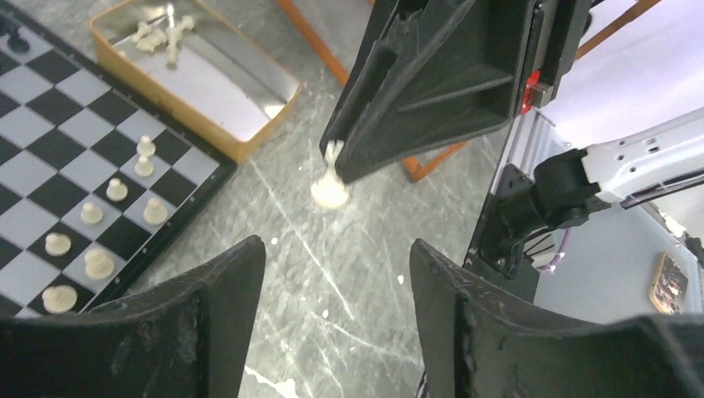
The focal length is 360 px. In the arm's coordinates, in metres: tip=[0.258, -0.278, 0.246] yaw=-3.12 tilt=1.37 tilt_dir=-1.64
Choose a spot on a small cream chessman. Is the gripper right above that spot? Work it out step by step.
Small cream chessman: pixel (60, 296)
Where the gripper would land: (245, 318)
Error right in the picture: about -0.143 m
Error up in the picture: about 0.003 m
Picture right, in the arm's axes = (cos(yaw), sin(yaw)) = (cos(-3.12), sin(-3.12)) = (-1.000, -0.022)
Picture up, in the arm's axes = (-sin(yaw), cos(yaw)) = (0.022, -1.000)
Move = error right * picture right + error up * picture up = -0.143 * (-1.000, -0.022) + 0.003 * (0.022, -1.000) = (0.143, 0.000) m
Target = tip + move = (0.258, -0.278) + (0.143, 0.000) = (0.401, -0.278) m
Length of the move = sqrt(0.143^2 + 0.000^2) = 0.143 m
Lined up (within 0.02 m)? 0.143 >= 0.02, so no
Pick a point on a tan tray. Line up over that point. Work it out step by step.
Tan tray: pixel (228, 91)
Where the gripper would land: (245, 318)
Error right in the picture: about -0.055 m
Error up in the picture: about 0.258 m
Picture right, in the arm's axes = (cos(yaw), sin(yaw)) = (cos(-3.12), sin(-3.12)) = (-1.000, -0.022)
Picture up, in the arm's axes = (-sin(yaw), cos(yaw)) = (0.022, -1.000)
Move = error right * picture right + error up * picture up = -0.055 * (-1.000, -0.022) + 0.258 * (0.022, -1.000) = (0.061, -0.257) m
Target = tip + move = (0.258, -0.278) + (0.061, -0.257) = (0.319, -0.535) m
Length of the move = sqrt(0.061^2 + (-0.257)^2) = 0.264 m
Lined up before the move (within 0.02 m)? 0.264 >= 0.02, so no
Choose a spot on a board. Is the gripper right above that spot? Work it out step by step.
Board: pixel (76, 119)
Where the gripper would land: (245, 318)
Error right in the picture: about -0.181 m
Error up in the picture: about 0.164 m
Picture right, in the arm's axes = (cos(yaw), sin(yaw)) = (cos(-3.12), sin(-3.12)) = (-1.000, -0.022)
Picture up, in the arm's axes = (-sin(yaw), cos(yaw)) = (0.022, -1.000)
Move = error right * picture right + error up * picture up = -0.181 * (-1.000, -0.022) + 0.164 * (0.022, -1.000) = (0.185, -0.160) m
Target = tip + move = (0.258, -0.278) + (0.185, -0.160) = (0.443, -0.438) m
Length of the move = sqrt(0.185^2 + (-0.160)^2) = 0.245 m
Lined up (within 0.02 m)? 0.245 >= 0.02, so no
